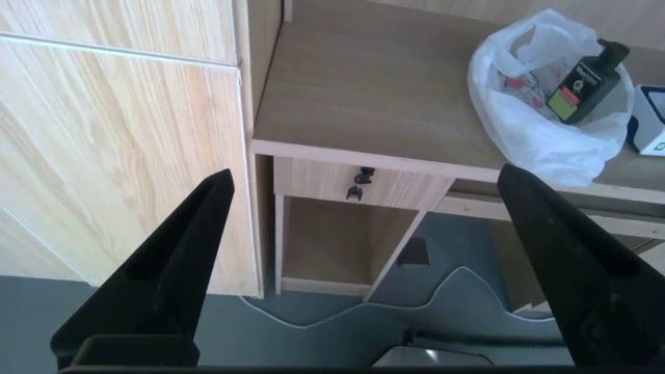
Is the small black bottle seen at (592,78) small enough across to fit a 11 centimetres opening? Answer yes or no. yes
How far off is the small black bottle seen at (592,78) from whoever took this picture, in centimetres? Depth: 54.7 centimetres.
